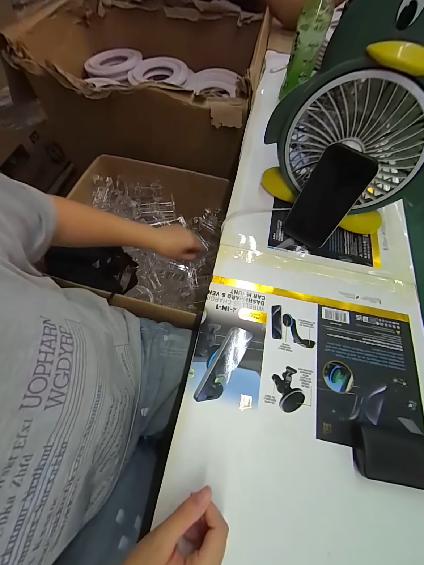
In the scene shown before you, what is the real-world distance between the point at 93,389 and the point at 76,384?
0.022 m

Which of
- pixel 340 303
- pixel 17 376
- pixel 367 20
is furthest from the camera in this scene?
pixel 340 303

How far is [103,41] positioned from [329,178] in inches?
40.49

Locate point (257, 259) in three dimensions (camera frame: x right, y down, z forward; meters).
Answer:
(0.078, -0.039, 0.410)

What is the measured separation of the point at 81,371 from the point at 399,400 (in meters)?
0.398

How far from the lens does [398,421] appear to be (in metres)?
0.311

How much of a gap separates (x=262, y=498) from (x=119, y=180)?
2.603 ft

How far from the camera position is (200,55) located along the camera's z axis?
86.2 cm

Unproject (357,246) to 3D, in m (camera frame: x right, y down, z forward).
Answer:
(0.260, -0.065, 0.429)

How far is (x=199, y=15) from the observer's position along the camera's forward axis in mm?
748

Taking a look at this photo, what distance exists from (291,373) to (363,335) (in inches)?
5.12

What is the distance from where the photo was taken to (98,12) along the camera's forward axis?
0.790m

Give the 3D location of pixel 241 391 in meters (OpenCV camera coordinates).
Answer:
(0.040, 0.146, 0.321)

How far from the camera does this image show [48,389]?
203 millimetres

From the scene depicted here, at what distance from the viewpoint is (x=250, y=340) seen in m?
0.351

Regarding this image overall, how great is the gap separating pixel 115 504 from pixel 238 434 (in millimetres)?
250

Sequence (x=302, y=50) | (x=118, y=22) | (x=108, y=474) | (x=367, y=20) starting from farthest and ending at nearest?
1. (x=118, y=22)
2. (x=302, y=50)
3. (x=108, y=474)
4. (x=367, y=20)

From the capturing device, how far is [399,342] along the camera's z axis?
358mm

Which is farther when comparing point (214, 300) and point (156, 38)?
point (156, 38)

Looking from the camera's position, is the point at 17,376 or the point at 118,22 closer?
the point at 17,376

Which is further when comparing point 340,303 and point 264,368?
point 340,303

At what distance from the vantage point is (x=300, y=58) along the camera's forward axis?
1.707 ft

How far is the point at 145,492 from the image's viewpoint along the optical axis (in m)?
0.406
